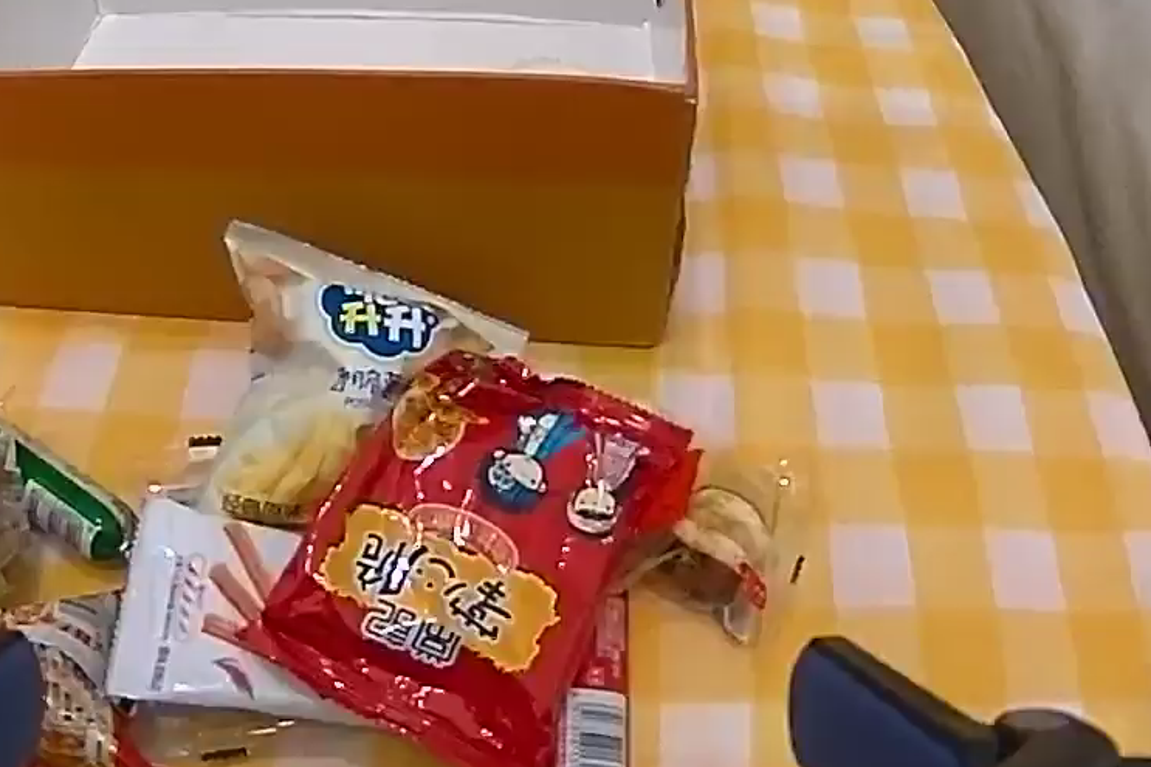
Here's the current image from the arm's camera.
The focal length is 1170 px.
<question>Against the orange cardboard box at pixel column 53, row 96, is the red snack bag at pixel column 440, row 594 positioned right or left in this shot?</question>
<answer>right</answer>
<question>Is the width of the red snack bag at pixel column 440, row 594 shorter than 5 cm?</question>
<answer>No</answer>
<question>In screen terms, is the orange cardboard box at pixel column 53, row 96 up or down from the red snack bag at pixel column 440, row 594?</question>
<answer>up</answer>
